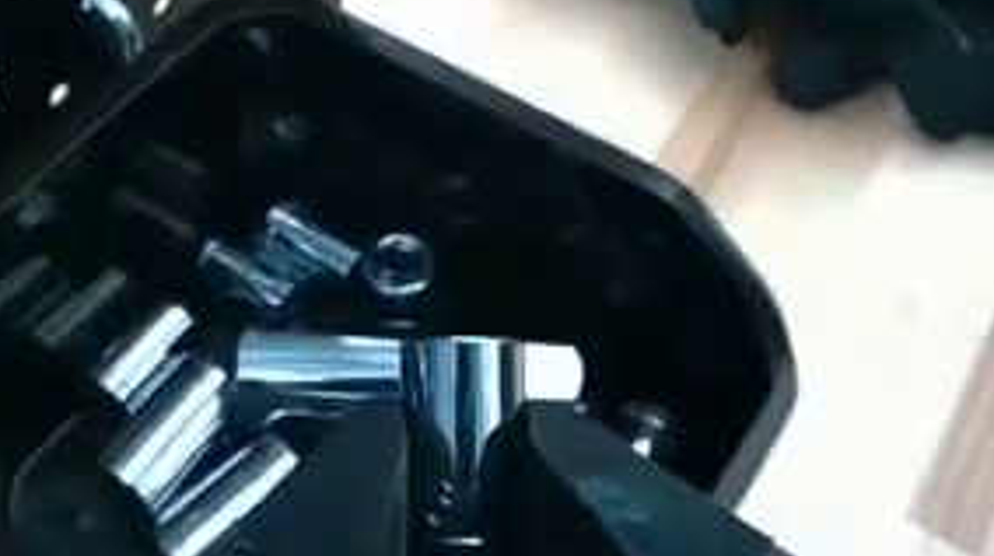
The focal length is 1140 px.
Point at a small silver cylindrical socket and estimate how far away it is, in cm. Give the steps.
Pixel: (204, 512)
Endpoints: (164, 552), (278, 438)
Span in pixels = √((278 - 164)² + (552 - 438)²) = 161 px
Physical span ≈ 2.5 cm
Distance from the camera = focal length · physical span / span in pixels = 1140 · 2.5 / 161 = 17.7 cm
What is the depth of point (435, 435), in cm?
10.4
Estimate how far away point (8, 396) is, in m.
0.19
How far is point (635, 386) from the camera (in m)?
0.18
